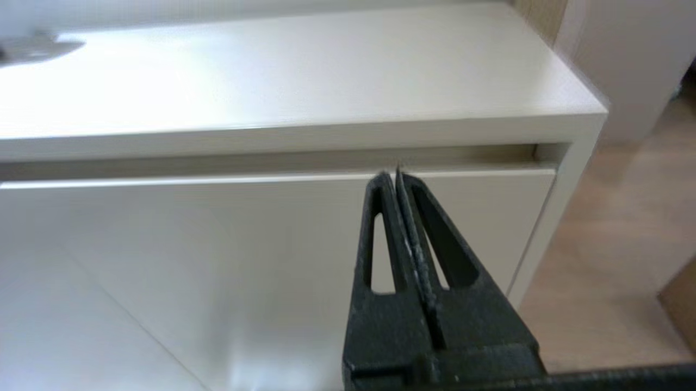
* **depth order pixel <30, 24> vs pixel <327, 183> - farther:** Pixel <30, 24>
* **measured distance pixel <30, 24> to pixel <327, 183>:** 589 mm
